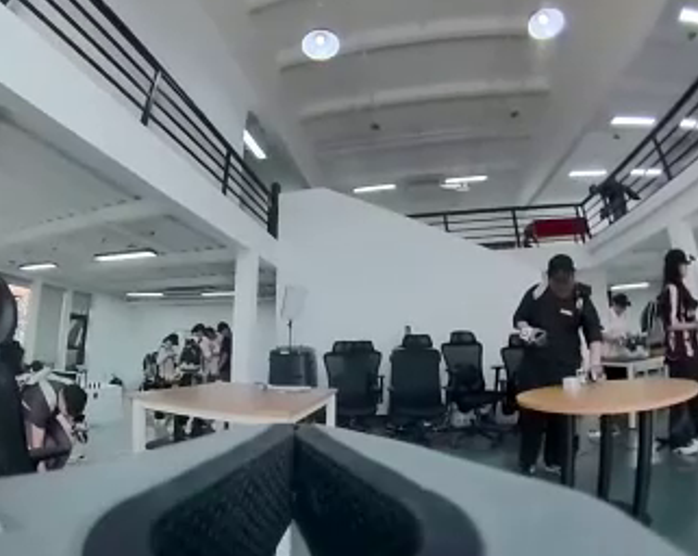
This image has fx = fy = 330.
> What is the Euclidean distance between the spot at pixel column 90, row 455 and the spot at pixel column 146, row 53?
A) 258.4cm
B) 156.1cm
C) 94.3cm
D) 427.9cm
D
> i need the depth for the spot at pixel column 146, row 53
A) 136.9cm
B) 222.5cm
B
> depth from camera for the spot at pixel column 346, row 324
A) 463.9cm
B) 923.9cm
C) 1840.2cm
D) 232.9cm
A
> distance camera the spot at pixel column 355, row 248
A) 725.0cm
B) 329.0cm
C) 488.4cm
C
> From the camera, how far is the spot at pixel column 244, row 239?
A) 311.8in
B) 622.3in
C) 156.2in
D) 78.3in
C
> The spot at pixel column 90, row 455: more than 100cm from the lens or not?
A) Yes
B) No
A
